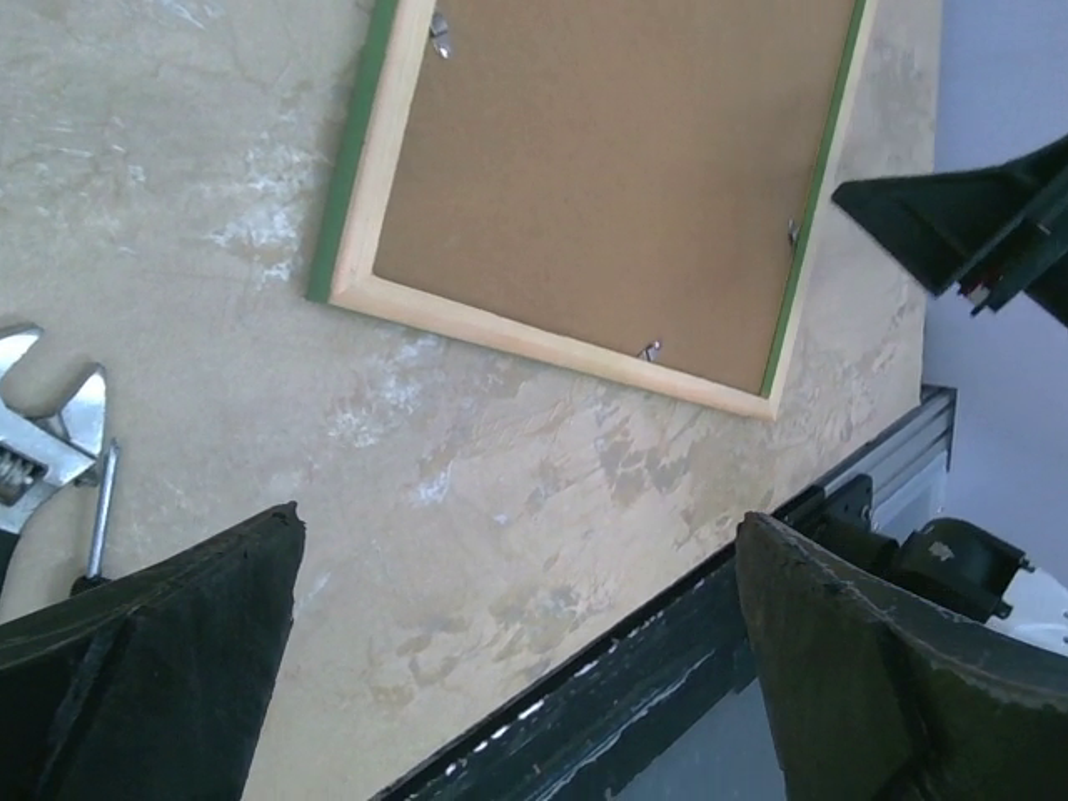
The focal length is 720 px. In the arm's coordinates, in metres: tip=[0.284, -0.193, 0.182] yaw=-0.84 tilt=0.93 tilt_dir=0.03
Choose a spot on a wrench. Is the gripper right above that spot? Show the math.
Wrench: at (4, 458)
Going straight down, the gripper lands at: (243, 409)
Gap right in the image ≈ -0.075 m
Gap up in the image ≈ -0.004 m
Image right, in the arm's axes = (cos(yaw), sin(yaw)) = (cos(-0.84), sin(-0.84)) = (0.667, -0.745)
Image up, in the arm's axes = (-sin(yaw), cos(yaw)) = (0.745, 0.667)
Move = gap right · image right + gap up · image up = -0.075 · (0.667, -0.745) + (-0.004) · (0.745, 0.667) = (-0.053, 0.053) m
New position = tip + move = (0.284, -0.193) + (-0.053, 0.053) = (0.231, -0.140) m
Length of the move = √((-0.053)² + 0.053²) = 0.075 m
Lined up (within 0.02 m)? 0.075 ≥ 0.02, so no
